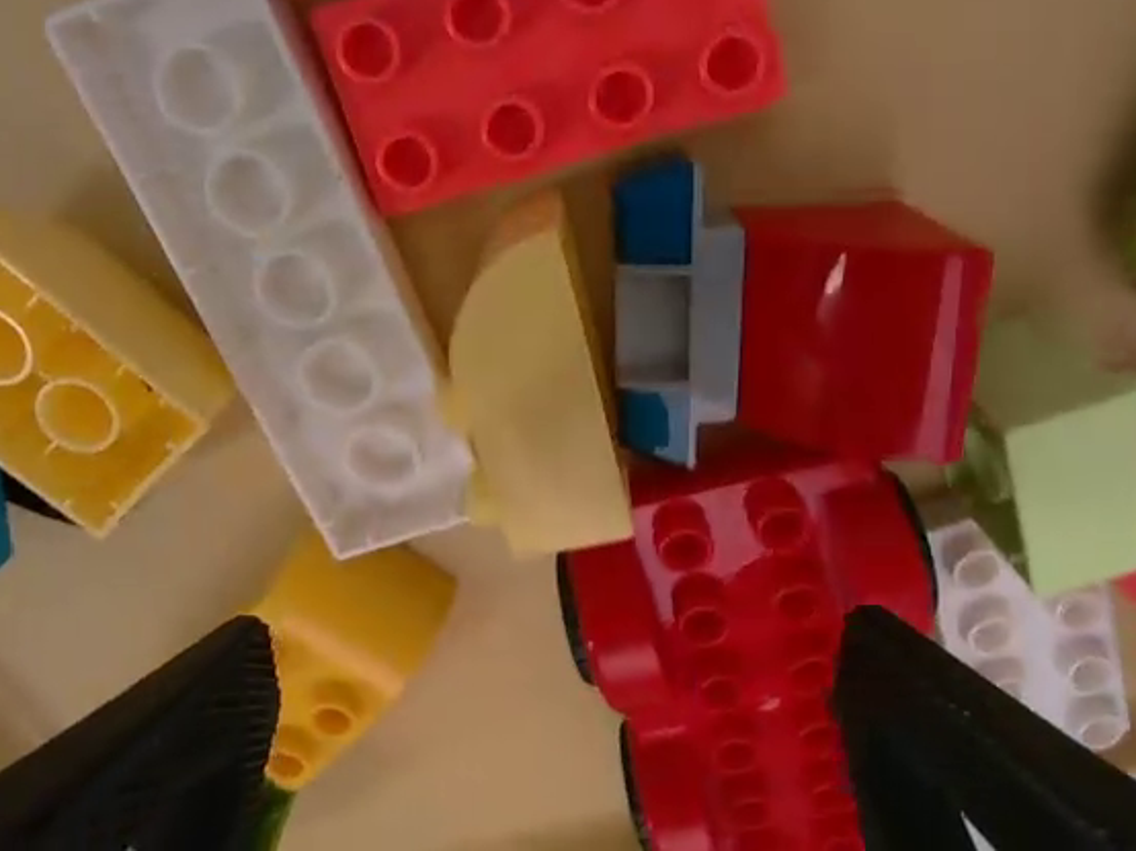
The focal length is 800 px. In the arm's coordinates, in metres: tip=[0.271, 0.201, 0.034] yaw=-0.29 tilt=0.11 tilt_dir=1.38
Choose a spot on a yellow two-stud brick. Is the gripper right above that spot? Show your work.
Yellow two-stud brick: pixel (56, 361)
Where the gripper would land: (560, 512)
Error right in the picture ≈ -0.081 m
Error up in the picture ≈ 0.022 m
Picture right, in the arm's axes = (cos(yaw), sin(yaw)) = (cos(-0.29), sin(-0.29)) = (0.958, -0.286)
Picture up, in the arm's axes = (-sin(yaw), cos(yaw)) = (0.286, 0.958)
Move = error right · picture right + error up · picture up = -0.081 · (0.958, -0.286) + 0.022 · (0.286, 0.958) = (-0.071, 0.044) m
Target = tip + move = (0.271, 0.201) + (-0.071, 0.044) = (0.200, 0.245) m
Distance to move = √((-0.071)² + 0.044²) = 0.084 m
Lined up (within 0.02 m)? 0.084 ≥ 0.02, so no
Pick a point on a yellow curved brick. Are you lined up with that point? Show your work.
Yellow curved brick: pixel (538, 382)
Where the gripper would land: (560, 512)
Error right in the picture ≈ -0.003 m
Error up in the picture ≈ 0.022 m
Picture right, in the arm's axes = (cos(yaw), sin(yaw)) = (cos(-0.29), sin(-0.29)) = (0.958, -0.286)
Picture up, in the arm's axes = (-sin(yaw), cos(yaw)) = (0.286, 0.958)
Move = error right · picture right + error up · picture up = -0.003 · (0.958, -0.286) + 0.022 · (0.286, 0.958) = (0.003, 0.022) m
Target = tip + move = (0.271, 0.201) + (0.003, 0.022) = (0.274, 0.223) m
Distance to move = √(0.003² + 0.022²) = 0.022 m
Lined up (within 0.02 m)? 0.022 ≥ 0.02, so no
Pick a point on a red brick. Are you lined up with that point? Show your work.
Red brick: pixel (548, 50)
Where the gripper would land: (560, 512)
Error right in the picture ≈ -0.002 m
Error up in the picture ≈ 0.068 m
Picture right, in the arm's axes = (cos(yaw), sin(yaw)) = (cos(-0.29), sin(-0.29)) = (0.958, -0.286)
Picture up, in the arm's axes = (-sin(yaw), cos(yaw)) = (0.286, 0.958)
Move = error right · picture right + error up · picture up = -0.002 · (0.958, -0.286) + 0.068 · (0.286, 0.958) = (0.018, 0.066) m
Target = tip + move = (0.271, 0.201) + (0.018, 0.066) = (0.289, 0.267) m
Distance to move = √(0.018² + 0.066²) = 0.068 m
Lined up (within 0.02 m)? 0.068 ≥ 0.02, so no
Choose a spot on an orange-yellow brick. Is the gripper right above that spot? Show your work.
Orange-yellow brick: pixel (349, 646)
Where the gripper would land: (560, 512)
Error right in the picture ≈ -0.040 m
Error up in the picture ≈ -0.039 m
Picture right, in the arm's axes = (cos(yaw), sin(yaw)) = (cos(-0.29), sin(-0.29)) = (0.958, -0.286)
Picture up, in the arm's axes = (-sin(yaw), cos(yaw)) = (0.286, 0.958)
Move = error right · picture right + error up · picture up = -0.040 · (0.958, -0.286) + (-0.039) · (0.286, 0.958) = (-0.049, -0.026) m
Target = tip + move = (0.271, 0.201) + (-0.049, -0.026) = (0.222, 0.175) m
Distance to move = √((-0.049)² + (-0.026)²) = 0.055 m
Lined up (within 0.02 m)? 0.055 ≥ 0.02, so no
